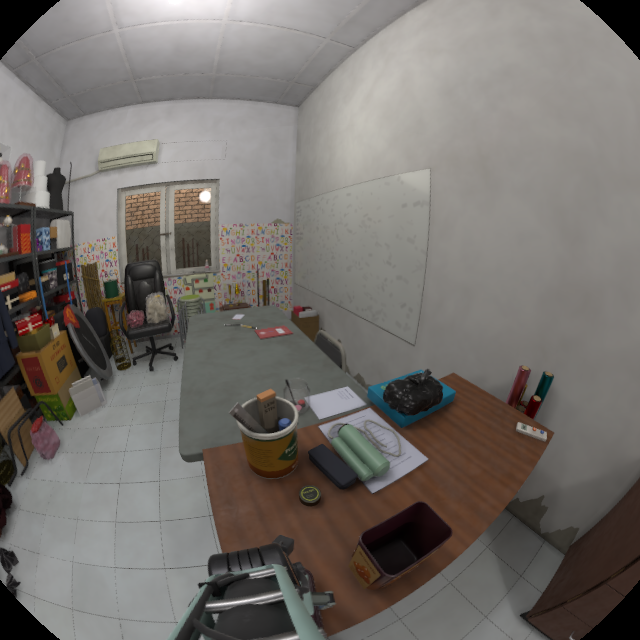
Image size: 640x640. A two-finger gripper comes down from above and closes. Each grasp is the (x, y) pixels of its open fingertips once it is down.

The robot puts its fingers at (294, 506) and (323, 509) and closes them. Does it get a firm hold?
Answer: No

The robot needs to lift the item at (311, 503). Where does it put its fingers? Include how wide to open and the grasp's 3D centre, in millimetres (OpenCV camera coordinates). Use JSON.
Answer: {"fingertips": [[295, 497], [324, 497]], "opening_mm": 71, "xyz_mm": [-25, 432, 498]}

